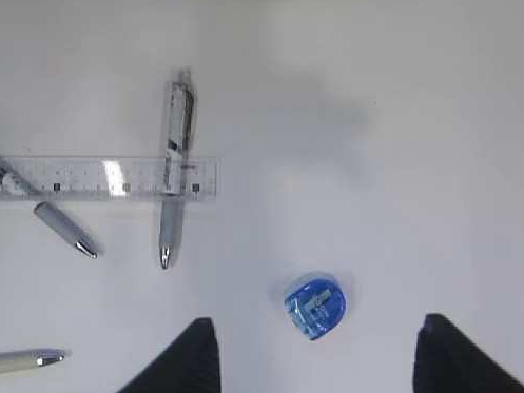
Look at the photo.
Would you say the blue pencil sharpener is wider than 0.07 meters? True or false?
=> False.
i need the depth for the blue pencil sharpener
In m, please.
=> 0.361
